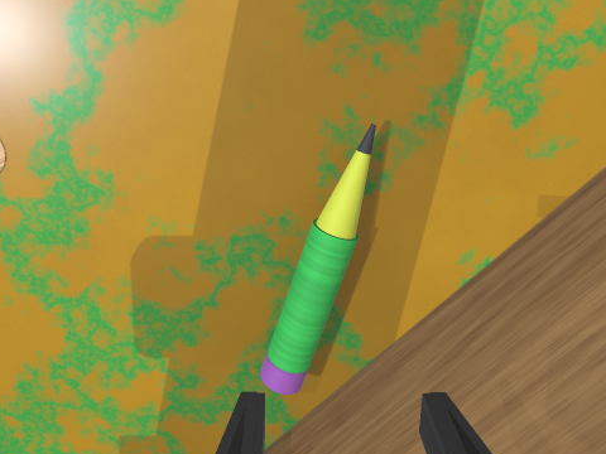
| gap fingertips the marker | 11.7 centimeters |
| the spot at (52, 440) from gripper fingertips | 21.9 centimeters |
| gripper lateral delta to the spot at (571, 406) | 17.1 centimeters to the right |
